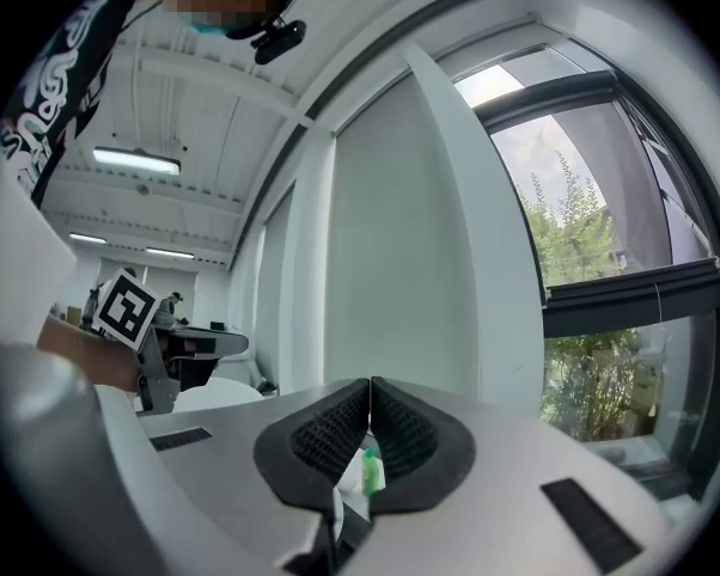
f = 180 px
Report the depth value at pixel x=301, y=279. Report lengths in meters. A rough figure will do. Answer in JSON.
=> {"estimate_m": 0.94}
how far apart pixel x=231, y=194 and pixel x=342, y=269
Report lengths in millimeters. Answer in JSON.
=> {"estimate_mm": 2618}
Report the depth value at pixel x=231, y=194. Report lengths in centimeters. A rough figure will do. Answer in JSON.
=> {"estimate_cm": 222}
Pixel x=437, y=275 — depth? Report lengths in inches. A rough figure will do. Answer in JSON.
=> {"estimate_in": 21}
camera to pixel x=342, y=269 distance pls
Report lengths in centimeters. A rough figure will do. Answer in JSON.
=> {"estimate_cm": 90}
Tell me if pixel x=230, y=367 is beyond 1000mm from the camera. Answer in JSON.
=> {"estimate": true}
